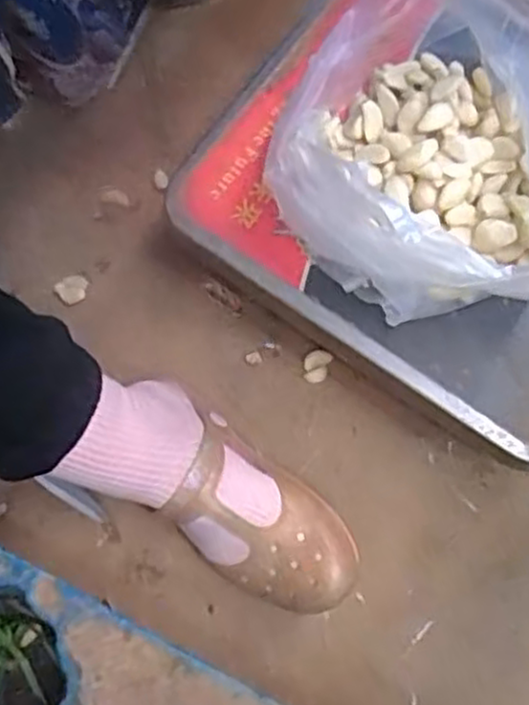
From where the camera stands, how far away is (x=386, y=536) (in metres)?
0.555

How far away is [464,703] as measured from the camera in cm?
51.6

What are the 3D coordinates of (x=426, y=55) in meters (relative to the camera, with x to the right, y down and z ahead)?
(0.120, -0.219, 0.544)

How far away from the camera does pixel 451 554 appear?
1.802 ft

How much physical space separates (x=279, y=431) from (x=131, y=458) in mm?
150

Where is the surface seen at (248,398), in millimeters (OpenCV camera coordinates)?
(-12, 37, 584)

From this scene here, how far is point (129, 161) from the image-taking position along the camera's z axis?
25.58 inches

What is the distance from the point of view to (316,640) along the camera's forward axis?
1.741 ft

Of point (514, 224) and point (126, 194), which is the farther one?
point (126, 194)

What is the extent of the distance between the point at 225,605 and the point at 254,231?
0.275 metres

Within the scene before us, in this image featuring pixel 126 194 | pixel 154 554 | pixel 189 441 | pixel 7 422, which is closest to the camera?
pixel 7 422

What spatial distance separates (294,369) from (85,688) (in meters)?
0.282

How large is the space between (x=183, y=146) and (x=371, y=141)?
201 mm

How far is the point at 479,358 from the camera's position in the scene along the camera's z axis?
1.630ft

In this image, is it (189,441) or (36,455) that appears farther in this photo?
(189,441)

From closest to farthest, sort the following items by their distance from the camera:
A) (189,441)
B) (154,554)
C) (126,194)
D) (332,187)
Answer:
1. (332,187)
2. (189,441)
3. (154,554)
4. (126,194)

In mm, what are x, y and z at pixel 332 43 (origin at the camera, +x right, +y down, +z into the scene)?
(48, -215, 518)

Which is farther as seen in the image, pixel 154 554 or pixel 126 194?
pixel 126 194

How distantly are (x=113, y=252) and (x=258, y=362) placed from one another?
0.159 metres

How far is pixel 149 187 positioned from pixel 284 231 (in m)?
0.175

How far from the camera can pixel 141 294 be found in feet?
2.024

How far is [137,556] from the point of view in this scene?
1.821ft

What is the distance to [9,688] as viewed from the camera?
0.519 m
